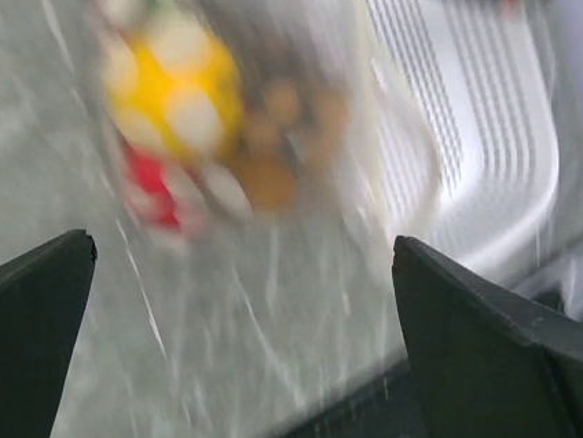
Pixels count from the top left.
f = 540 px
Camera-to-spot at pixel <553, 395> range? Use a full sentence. The estimated depth of the spot at pixel <553, 395> from the camera is 71 mm.
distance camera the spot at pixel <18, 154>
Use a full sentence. In camera coordinates, the spot at pixel <18, 154> has a depth of 362 mm.
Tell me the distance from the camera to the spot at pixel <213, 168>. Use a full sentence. The range from the camera to the spot at pixel <213, 168> is 311 mm.
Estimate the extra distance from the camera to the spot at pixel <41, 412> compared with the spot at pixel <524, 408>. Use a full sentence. The front-to-back separation from the spot at pixel <524, 408> back to the spot at pixel <41, 412> is 39 mm.
